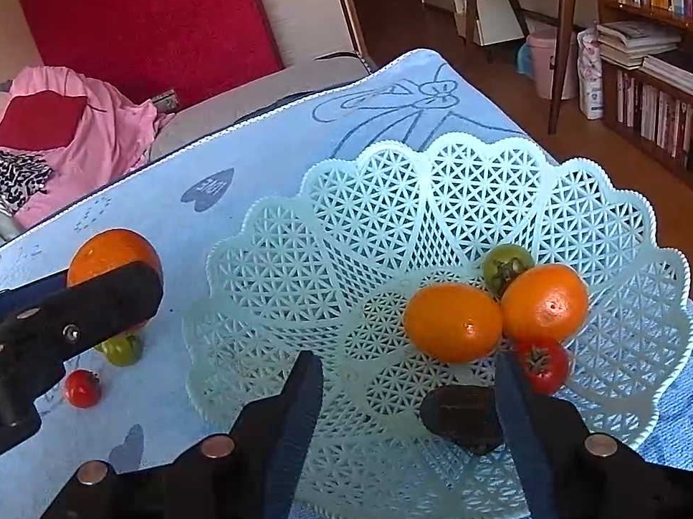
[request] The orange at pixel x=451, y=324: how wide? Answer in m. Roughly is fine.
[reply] Close to 0.04 m.
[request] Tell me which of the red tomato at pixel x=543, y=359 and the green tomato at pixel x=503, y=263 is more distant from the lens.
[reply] The green tomato is deeper.
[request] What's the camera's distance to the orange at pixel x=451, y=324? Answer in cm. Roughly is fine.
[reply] Roughly 19 cm from the viewpoint.
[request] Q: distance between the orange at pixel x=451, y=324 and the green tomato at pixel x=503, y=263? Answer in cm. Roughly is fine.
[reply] My estimate is 5 cm.
